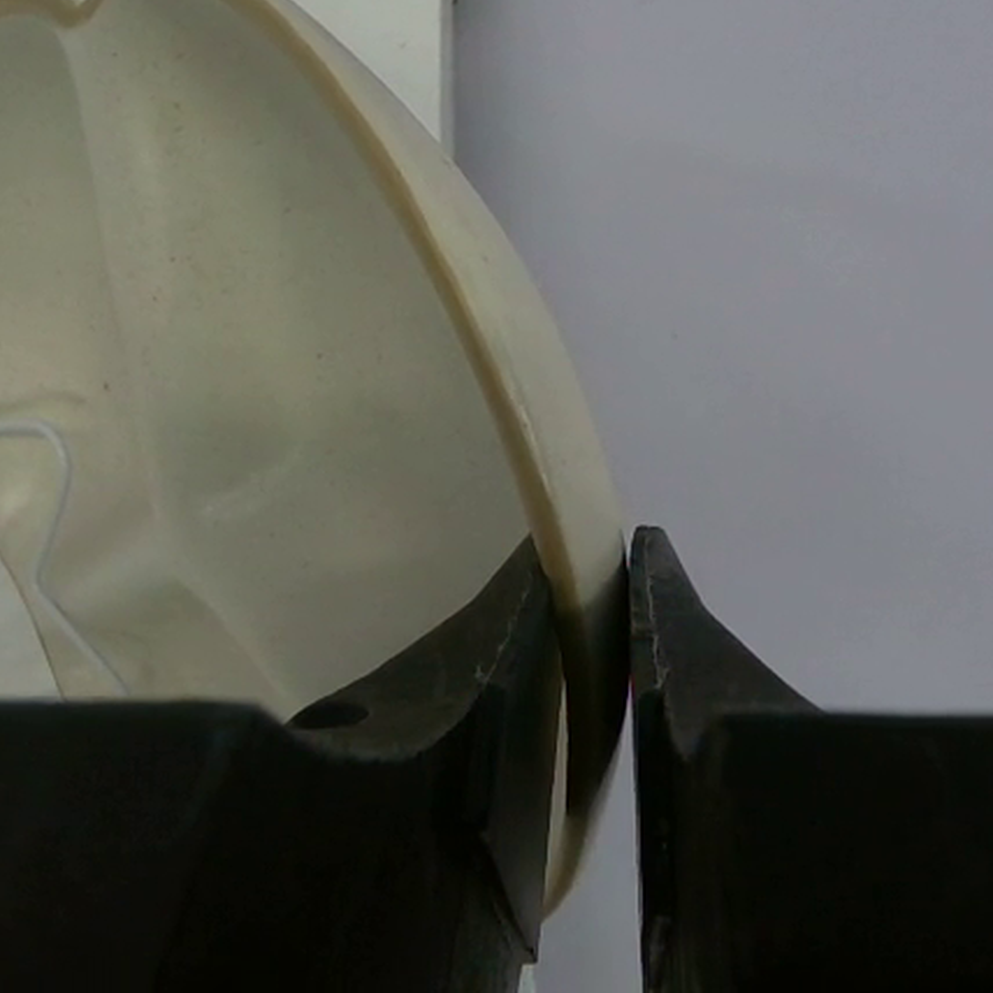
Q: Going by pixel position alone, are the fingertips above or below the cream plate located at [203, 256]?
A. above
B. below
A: B
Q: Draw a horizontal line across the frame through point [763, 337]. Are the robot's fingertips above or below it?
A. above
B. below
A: B
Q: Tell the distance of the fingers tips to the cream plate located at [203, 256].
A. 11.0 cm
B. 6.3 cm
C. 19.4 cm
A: A
